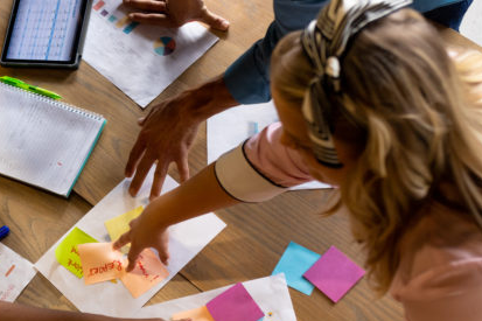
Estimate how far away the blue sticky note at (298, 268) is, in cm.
145.1
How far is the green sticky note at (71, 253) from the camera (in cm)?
150.7
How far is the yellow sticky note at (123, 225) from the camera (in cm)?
152.5
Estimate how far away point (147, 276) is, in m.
1.48
